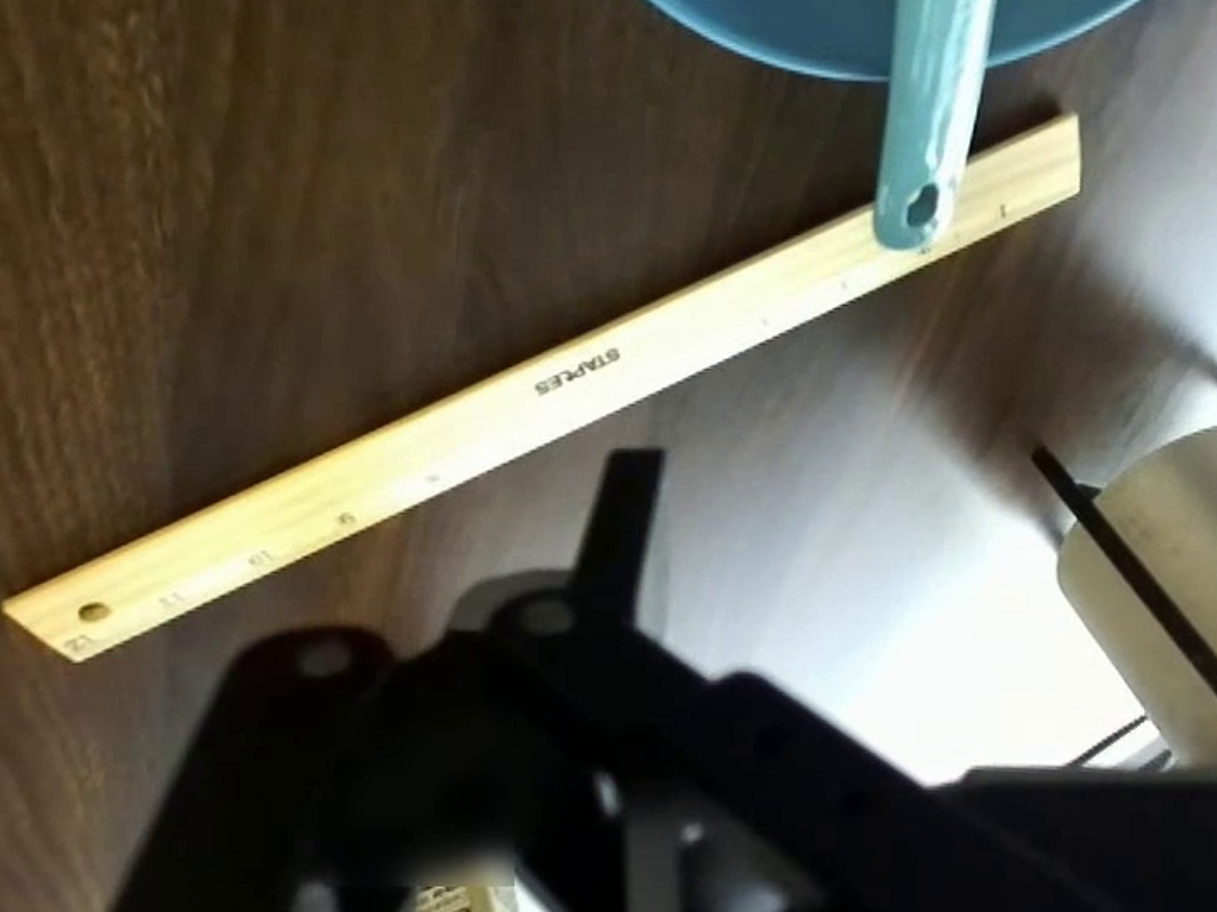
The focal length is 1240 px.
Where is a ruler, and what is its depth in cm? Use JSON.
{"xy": [569, 379], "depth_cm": 33.8}
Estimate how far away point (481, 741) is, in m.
0.111
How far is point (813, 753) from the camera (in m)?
0.088
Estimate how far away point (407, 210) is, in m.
0.290
